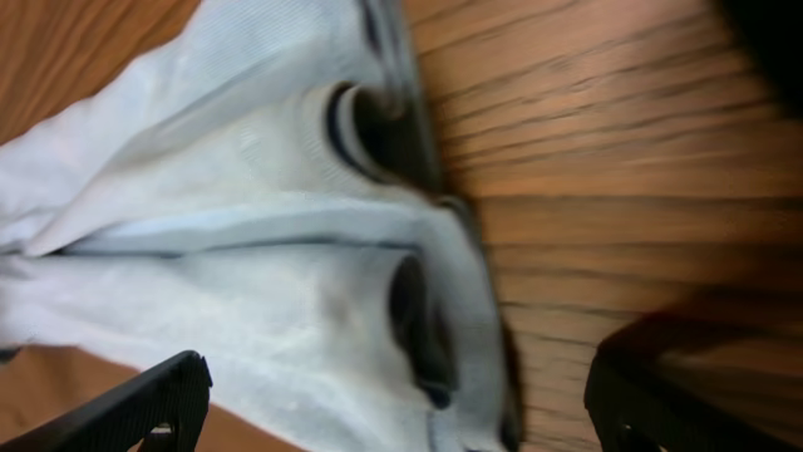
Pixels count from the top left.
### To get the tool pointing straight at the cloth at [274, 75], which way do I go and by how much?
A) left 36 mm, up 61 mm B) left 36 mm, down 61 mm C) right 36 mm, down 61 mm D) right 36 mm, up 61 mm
A) left 36 mm, up 61 mm

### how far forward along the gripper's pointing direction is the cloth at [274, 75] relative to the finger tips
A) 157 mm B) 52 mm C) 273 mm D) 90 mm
B) 52 mm

